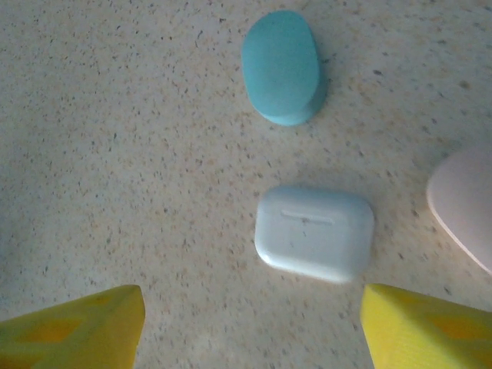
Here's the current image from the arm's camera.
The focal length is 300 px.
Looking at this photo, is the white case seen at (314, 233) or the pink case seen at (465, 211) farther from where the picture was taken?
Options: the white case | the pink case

the white case

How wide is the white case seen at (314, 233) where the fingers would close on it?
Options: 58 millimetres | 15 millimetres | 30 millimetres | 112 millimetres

58 millimetres

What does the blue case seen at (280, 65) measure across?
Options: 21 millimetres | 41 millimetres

41 millimetres

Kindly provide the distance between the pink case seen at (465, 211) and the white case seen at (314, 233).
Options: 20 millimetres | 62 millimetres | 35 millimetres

62 millimetres

